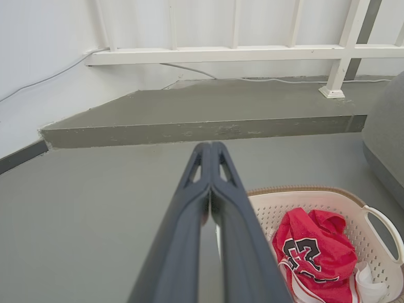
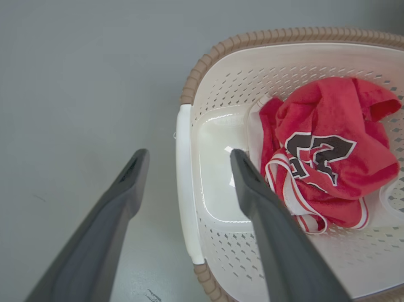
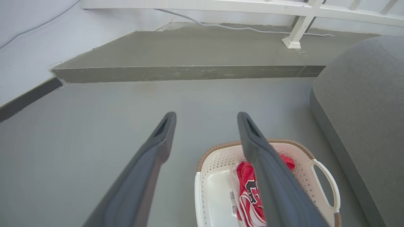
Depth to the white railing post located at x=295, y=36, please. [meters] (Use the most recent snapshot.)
0.697m.

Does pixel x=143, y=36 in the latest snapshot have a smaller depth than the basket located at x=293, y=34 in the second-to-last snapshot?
Nope.

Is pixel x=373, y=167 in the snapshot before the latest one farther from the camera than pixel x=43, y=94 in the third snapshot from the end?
Nope.

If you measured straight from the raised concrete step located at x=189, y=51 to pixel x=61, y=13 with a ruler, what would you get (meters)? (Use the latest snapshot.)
0.443m.

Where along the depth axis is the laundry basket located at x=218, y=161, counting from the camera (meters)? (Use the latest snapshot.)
0.430m.

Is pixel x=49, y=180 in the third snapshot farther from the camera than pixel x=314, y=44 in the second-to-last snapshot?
Yep.

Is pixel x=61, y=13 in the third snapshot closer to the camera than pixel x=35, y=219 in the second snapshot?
Nope.

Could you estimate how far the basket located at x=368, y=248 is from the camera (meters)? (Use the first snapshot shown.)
0.466m.

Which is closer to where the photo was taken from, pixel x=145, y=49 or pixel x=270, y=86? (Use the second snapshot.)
Pixel x=270, y=86.

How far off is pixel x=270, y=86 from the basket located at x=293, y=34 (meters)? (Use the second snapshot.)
0.076m.

